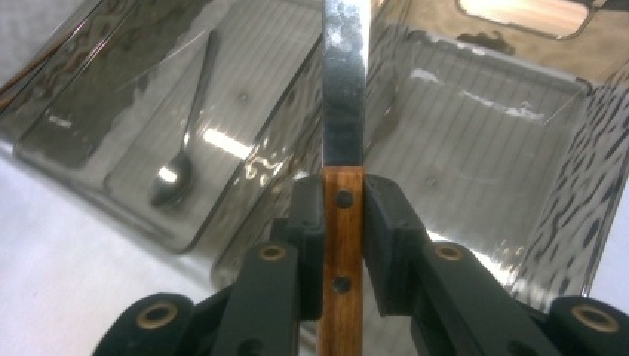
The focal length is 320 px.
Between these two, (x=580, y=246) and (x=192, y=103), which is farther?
(x=192, y=103)

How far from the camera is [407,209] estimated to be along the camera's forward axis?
0.077 metres

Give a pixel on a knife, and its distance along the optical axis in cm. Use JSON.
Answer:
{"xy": [344, 89], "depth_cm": 8.7}

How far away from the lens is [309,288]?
0.237ft

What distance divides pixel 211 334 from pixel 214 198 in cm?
20.9

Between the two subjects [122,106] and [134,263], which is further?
[122,106]

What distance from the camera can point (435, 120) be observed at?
0.255 m

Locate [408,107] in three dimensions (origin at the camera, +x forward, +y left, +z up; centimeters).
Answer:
(26.3, -7.7, 5.7)

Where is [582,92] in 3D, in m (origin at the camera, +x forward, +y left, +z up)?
(0.245, -0.206, 0.065)

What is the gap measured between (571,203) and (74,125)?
0.404m

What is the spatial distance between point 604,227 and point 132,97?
363mm

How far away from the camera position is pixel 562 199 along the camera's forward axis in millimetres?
198

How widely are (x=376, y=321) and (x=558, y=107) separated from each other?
0.210 metres

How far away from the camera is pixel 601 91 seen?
0.747ft

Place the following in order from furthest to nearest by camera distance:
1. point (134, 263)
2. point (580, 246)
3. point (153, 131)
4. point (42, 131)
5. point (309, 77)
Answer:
point (42, 131)
point (153, 131)
point (134, 263)
point (309, 77)
point (580, 246)

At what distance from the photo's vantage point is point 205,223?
10.05 inches

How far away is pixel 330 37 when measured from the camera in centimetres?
8.6

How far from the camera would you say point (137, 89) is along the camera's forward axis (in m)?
0.312
